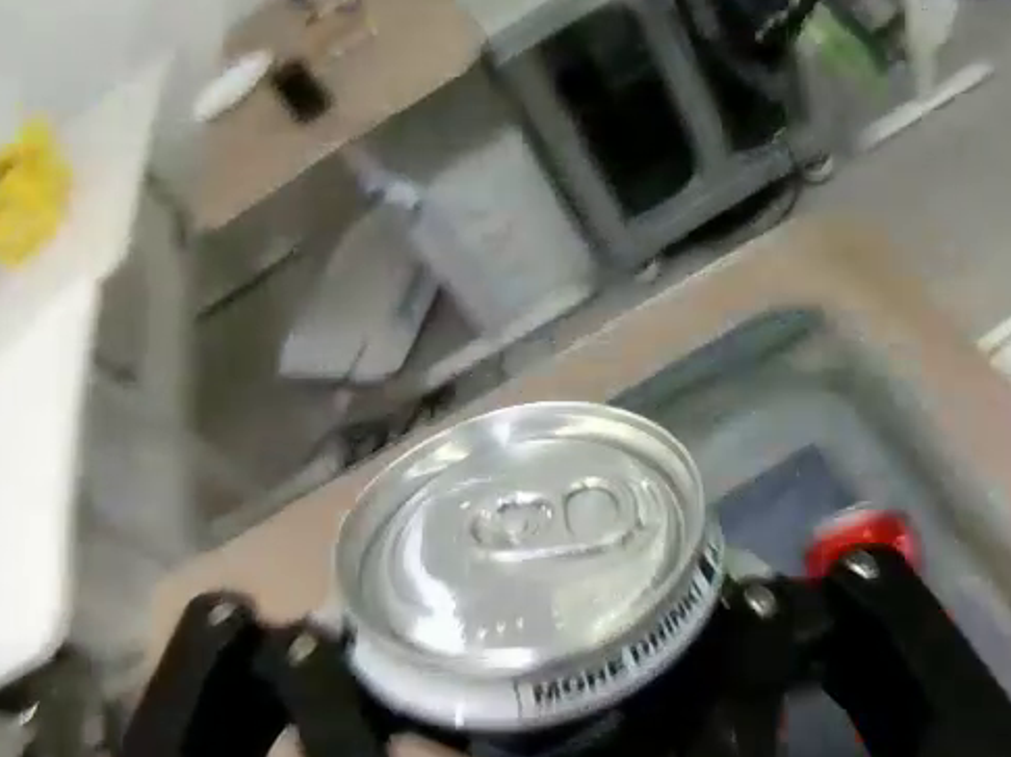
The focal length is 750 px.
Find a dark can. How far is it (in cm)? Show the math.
Location: (529, 568)
Endpoints: (347, 627), (705, 508)
Apparent span = √((705 - 347)² + (627 - 508)²) = 377 px
Actual span ≈ 5.6 cm
Depth = focal length · actual span / apparent span = 750 · 5.6 / 377 = 11.1 cm
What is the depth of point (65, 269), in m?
1.176
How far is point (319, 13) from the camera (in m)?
1.677
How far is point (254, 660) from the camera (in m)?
0.104
